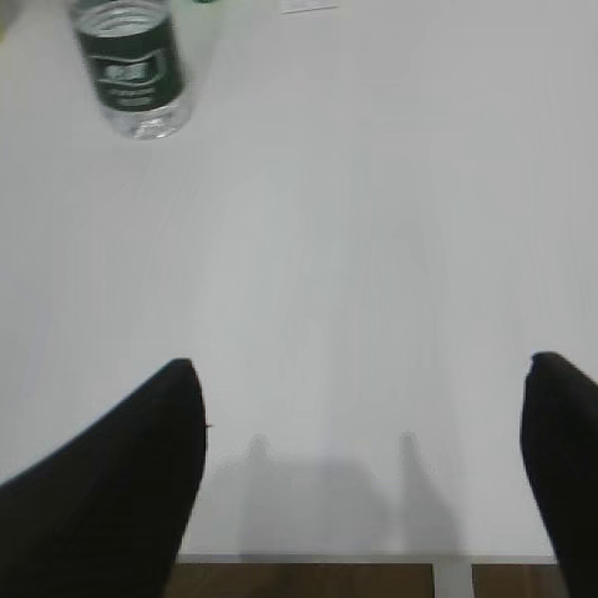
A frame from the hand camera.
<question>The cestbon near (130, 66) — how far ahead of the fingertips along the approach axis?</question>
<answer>29.8 cm</answer>
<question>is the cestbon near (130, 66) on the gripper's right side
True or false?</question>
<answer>False</answer>
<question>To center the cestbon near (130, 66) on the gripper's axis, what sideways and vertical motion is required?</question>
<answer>Left by 13.9 cm, up by 3.4 cm</answer>
